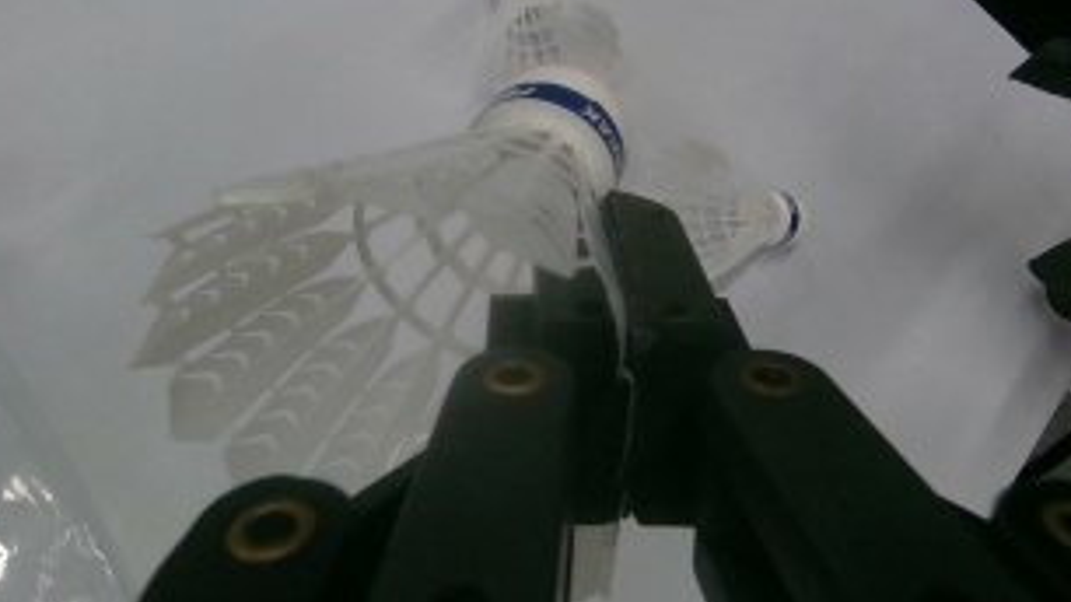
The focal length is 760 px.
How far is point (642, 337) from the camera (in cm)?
8.0
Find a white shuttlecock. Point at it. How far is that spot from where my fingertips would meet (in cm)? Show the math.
Where the fingertips would meet: at (590, 260), depth ≈ 11.4 cm
White shuttlecock: at (740, 215), depth ≈ 34.3 cm
Ahead = object depth − fingertip depth = 34.3 − 11.4 = 22.9 cm
Right of the fingertips ≈ 8.7 cm
Down from the fingertips ≈ -0.5 cm
Distance = √(ahead² + right² + down²) = √(22.9² + 8.7² + (-0.5)²) = 24.5 cm
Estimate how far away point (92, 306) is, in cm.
27.0
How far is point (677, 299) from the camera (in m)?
0.09
